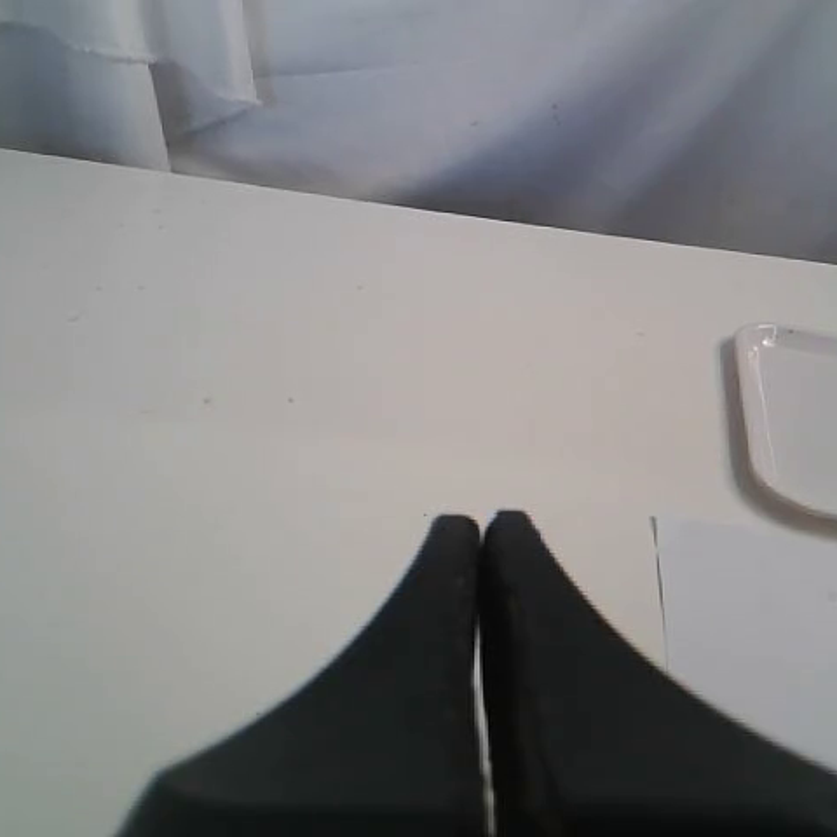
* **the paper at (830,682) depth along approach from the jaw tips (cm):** 19
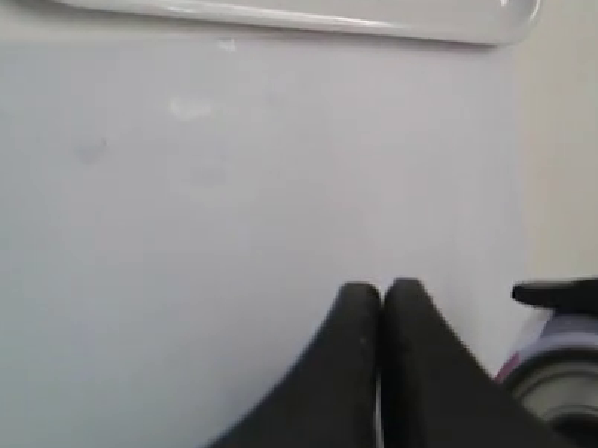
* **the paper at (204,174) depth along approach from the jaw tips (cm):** 16
